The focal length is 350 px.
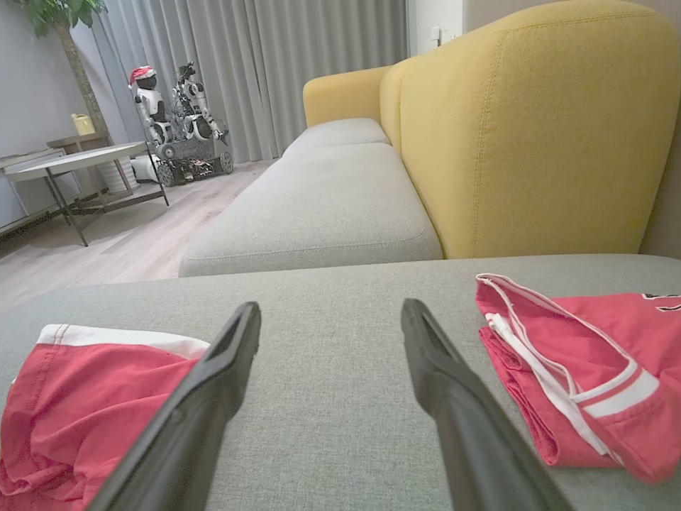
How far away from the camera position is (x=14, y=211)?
209.5 cm

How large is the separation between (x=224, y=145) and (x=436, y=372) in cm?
370.2

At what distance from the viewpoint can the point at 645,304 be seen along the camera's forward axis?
0.302 metres

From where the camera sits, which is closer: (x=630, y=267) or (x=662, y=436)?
(x=662, y=436)

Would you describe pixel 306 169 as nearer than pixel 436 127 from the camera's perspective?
No

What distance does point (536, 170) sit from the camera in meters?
0.548

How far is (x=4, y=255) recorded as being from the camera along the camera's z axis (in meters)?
2.019

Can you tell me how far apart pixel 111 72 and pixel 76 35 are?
435 mm

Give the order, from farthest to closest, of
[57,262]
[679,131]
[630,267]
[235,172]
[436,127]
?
[235,172] > [57,262] > [436,127] > [679,131] > [630,267]

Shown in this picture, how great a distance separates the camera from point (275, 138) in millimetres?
3780

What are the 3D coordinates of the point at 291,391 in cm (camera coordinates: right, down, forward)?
(-4.2, 11.7, 29.1)

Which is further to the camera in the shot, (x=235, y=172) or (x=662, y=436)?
(x=235, y=172)

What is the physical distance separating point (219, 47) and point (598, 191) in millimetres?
3804

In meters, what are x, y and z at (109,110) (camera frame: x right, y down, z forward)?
(-2.315, -1.457, 3.478)

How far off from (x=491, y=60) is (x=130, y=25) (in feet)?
13.482

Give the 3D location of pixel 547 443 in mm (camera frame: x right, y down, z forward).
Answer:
(135, 122, 220)

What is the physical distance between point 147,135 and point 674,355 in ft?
13.876

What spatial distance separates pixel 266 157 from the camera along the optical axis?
12.647 feet

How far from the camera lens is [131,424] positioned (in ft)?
0.772

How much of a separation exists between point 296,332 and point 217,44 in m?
3.894

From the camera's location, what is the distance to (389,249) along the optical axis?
2.236 feet

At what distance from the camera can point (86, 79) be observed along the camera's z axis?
9.914 ft

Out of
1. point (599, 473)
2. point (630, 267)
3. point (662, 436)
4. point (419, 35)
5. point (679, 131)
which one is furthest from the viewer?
point (419, 35)
